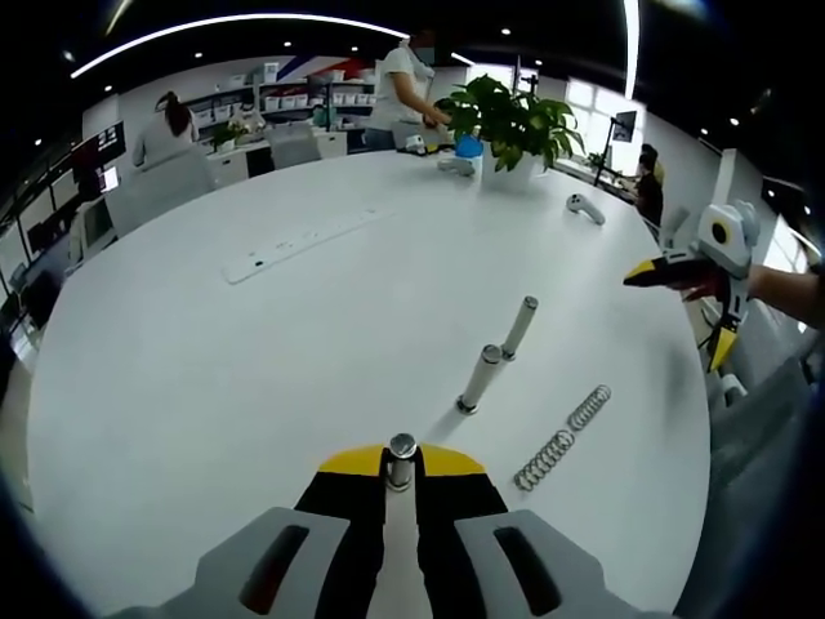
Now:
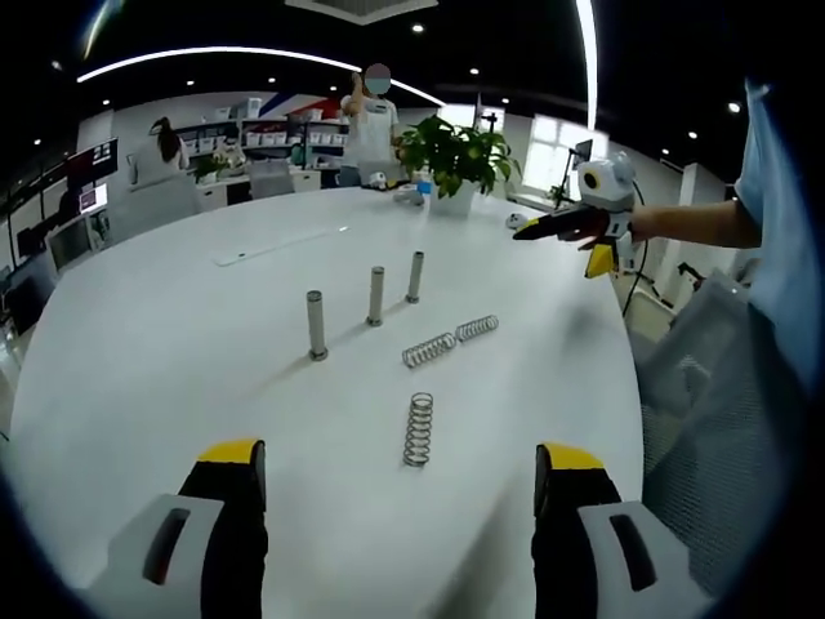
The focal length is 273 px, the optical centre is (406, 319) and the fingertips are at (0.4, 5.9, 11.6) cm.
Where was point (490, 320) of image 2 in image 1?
[601, 392]
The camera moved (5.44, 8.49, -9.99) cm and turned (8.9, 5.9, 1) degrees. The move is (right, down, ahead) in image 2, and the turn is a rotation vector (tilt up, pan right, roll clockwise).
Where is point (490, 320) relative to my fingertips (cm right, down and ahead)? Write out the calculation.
Same point in image 1: (601, 392)
Lens distortion: too large to triangulate
Depth ≈ 27.8 cm
Right of the camera ≈ 8.9 cm
Down from the camera ≈ 0.1 cm
From the fingertips = (right, down, depth) - fingertips = (8.9, 0.1, 27.8) - (0.4, 5.9, 11.6) = (8.5, -5.8, 16.2) cm
Would the fingertips close on that exact spot? no
